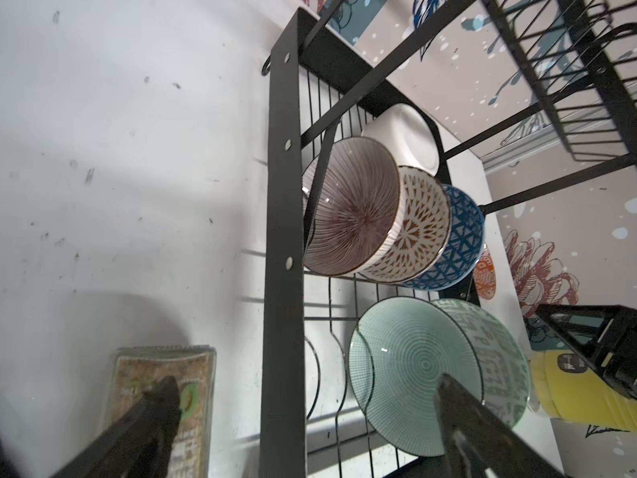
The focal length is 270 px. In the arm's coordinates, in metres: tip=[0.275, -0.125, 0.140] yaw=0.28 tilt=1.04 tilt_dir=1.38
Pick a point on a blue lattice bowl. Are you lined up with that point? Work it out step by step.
Blue lattice bowl: at (460, 257)
Going straight down, the gripper lands at: (216, 378)
Gap right in the image ~ 0.227 m
Gap up in the image ~ 0.099 m
Image right, in the arm's axes = (cos(yaw), sin(yaw)) = (cos(0.28), sin(0.28)) = (0.961, 0.276)
Image up, in the arm's axes = (-sin(yaw), cos(yaw)) = (-0.276, 0.961)
Move = gap right * image right + gap up * image up = 0.227 * (0.961, 0.276) + 0.099 * (-0.276, 0.961) = (0.191, 0.158) m
Target = tip + move = (0.275, -0.125) + (0.191, 0.158) = (0.466, 0.033) m
Distance to move = sqrt(0.191**2 + 0.158**2) = 0.248 m
Lined up (within 0.02 m)? 0.248 >= 0.02, so no
